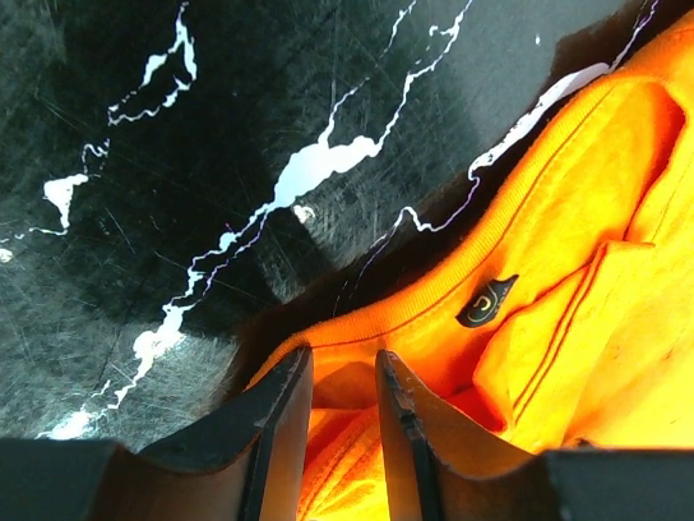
In the pointing direction, the distance still to close between the jaws and the small dark label near (x=487, y=303) is 2.3 cm.
With respect to the fingers, the orange cloth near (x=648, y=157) is located on the right.
The side offset from the fingertips to the small dark label near (x=487, y=303) works out to 4.8 cm right.
The fingertips would come level with the orange cloth after a forward move of 5.5 cm.
